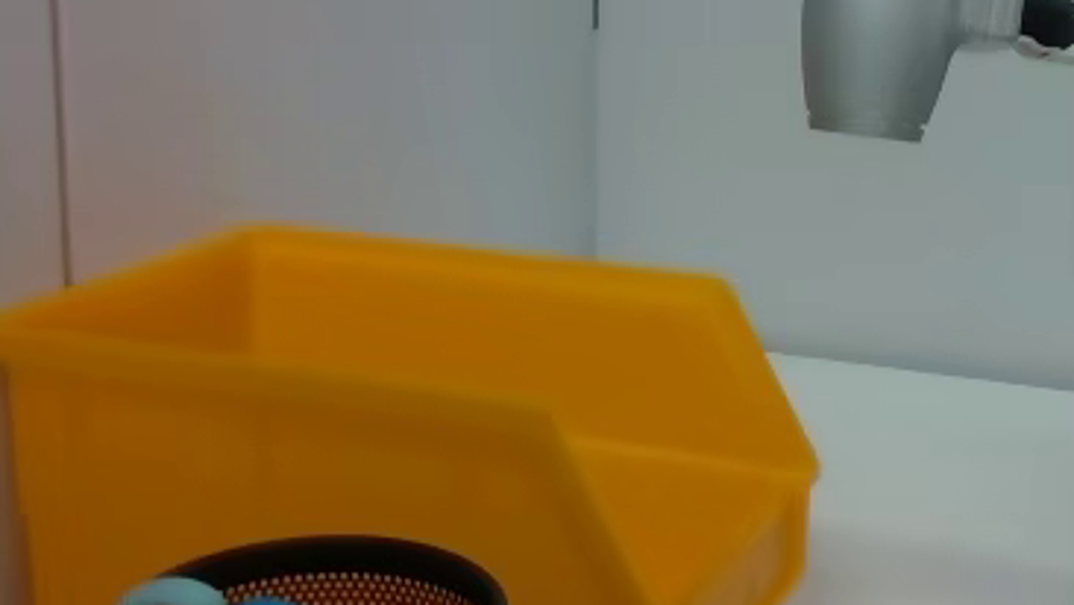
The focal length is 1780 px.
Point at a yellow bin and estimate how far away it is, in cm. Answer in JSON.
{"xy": [359, 418], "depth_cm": 47.8}
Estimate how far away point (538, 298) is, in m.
0.598
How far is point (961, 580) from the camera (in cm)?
65.0
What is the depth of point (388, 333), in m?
0.618
